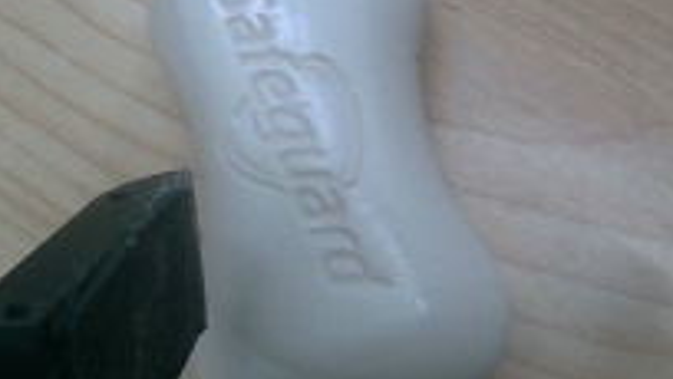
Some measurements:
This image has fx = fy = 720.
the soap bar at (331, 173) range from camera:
11 cm.
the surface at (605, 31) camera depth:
14 cm.
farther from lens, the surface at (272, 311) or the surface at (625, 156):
The surface at (625, 156).
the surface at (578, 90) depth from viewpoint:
14 cm.
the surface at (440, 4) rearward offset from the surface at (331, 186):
4 cm.
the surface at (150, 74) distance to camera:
15 cm.
